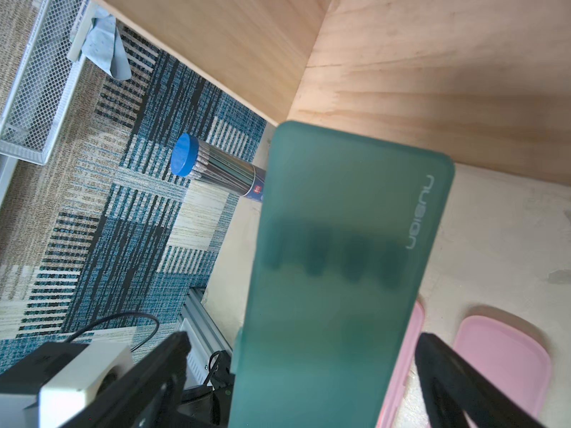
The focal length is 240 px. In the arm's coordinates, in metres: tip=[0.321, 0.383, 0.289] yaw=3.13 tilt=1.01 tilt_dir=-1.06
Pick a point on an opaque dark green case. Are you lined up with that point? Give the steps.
Opaque dark green case: pixel (354, 195)
Going straight down, the gripper lands at: (441, 323)
Error right in the image ≈ 0.030 m, ignoring height (the point only appears left of the landing spot because of the viewpoint)
Error up in the image ≈ 0.050 m
Image right, in the arm's axes = (cos(yaw), sin(yaw)) = (cos(3.13), sin(3.13)) = (-1.000, 0.012)
Image up, in the arm's axes = (-sin(yaw), cos(yaw)) = (-0.012, -1.000)
Move = error right · image right + error up · image up = 0.030 · (-1.000, 0.012) + 0.050 · (-0.012, -1.000) = (-0.031, -0.050) m
Target = tip + move = (0.321, 0.383) + (-0.031, -0.050) = (0.290, 0.333) m
Distance to move = √((-0.031)² + (-0.050)²) = 0.059 m
Lined up (within 0.02 m)? 0.059 ≥ 0.02, so no
